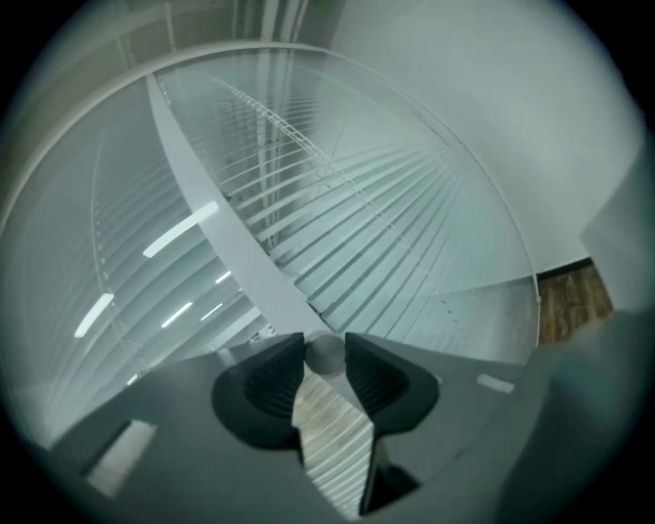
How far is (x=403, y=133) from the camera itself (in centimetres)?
31.2

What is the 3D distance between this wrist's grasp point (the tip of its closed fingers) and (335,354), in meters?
0.02

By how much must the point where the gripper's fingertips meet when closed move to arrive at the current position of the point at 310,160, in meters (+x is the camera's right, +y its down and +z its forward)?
(-0.031, -0.188, 0.073)

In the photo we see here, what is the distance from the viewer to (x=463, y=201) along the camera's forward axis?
0.30m

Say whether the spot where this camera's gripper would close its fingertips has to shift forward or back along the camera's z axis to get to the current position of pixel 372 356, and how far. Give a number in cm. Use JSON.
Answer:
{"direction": "back", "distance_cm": 4.0}

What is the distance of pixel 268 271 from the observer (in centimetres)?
10.4

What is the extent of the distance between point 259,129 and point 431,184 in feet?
1.07

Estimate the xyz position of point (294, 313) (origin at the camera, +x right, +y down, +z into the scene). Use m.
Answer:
(-0.023, 0.036, 0.101)

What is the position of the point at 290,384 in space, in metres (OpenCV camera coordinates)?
(-0.023, 0.075, 0.078)

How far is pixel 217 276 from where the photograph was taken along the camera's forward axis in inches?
4.23

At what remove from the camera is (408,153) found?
27.8cm

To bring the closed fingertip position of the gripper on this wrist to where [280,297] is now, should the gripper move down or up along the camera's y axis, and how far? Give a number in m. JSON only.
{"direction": "up", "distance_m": 0.028}

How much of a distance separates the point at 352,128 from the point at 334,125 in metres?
0.04

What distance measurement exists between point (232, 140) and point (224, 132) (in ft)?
0.09

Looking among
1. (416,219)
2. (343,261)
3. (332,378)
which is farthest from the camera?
(416,219)

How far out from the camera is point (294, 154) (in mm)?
179

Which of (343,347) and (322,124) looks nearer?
(343,347)

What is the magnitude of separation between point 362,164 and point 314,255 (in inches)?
6.74

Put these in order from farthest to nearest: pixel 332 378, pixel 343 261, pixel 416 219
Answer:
1. pixel 416 219
2. pixel 343 261
3. pixel 332 378

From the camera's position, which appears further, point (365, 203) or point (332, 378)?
point (365, 203)

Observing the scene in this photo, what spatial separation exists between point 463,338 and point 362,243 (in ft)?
0.68

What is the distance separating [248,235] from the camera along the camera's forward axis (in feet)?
0.35

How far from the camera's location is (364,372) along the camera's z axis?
75mm

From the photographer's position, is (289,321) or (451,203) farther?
(451,203)

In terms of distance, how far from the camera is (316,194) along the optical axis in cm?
16.9

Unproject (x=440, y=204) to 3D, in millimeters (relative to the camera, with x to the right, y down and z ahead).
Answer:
(219, -111, 252)

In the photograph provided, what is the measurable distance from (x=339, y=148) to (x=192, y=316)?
0.897 ft
